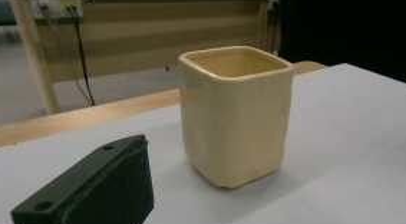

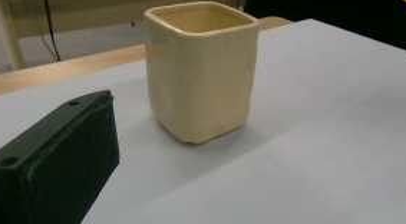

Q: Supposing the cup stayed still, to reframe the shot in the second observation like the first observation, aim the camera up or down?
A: up
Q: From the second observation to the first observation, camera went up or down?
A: up
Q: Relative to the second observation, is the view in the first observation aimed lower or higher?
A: higher
